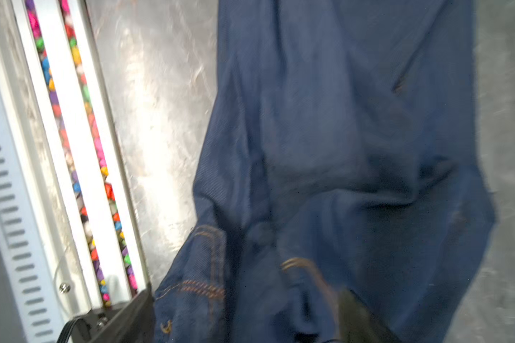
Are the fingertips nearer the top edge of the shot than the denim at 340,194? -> No.
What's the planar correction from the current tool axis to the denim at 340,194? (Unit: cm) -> Move the gripper 9.1 cm right and 3.1 cm down.
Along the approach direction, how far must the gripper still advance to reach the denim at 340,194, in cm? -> 12.3 cm or so.
